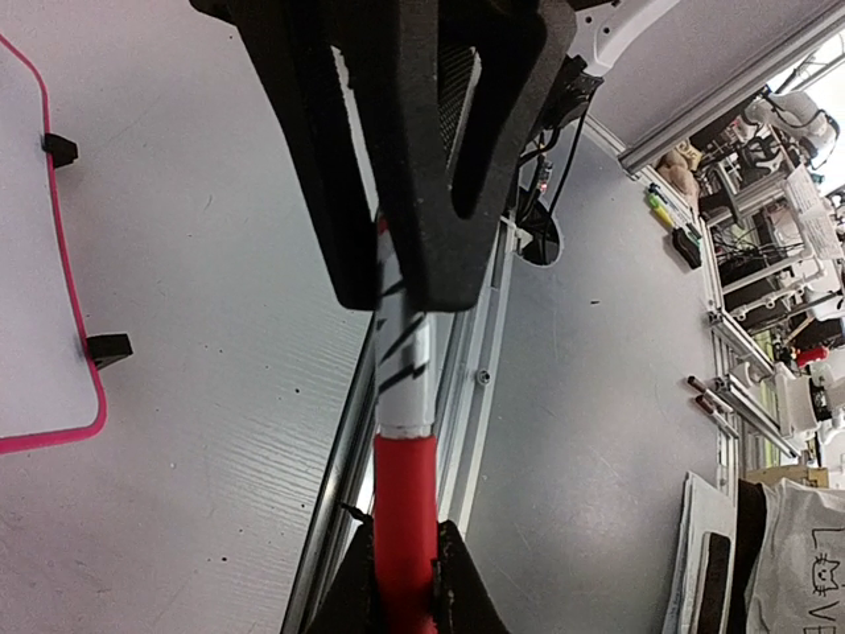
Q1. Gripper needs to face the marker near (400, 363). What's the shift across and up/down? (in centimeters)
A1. left 0.2, up 5.0

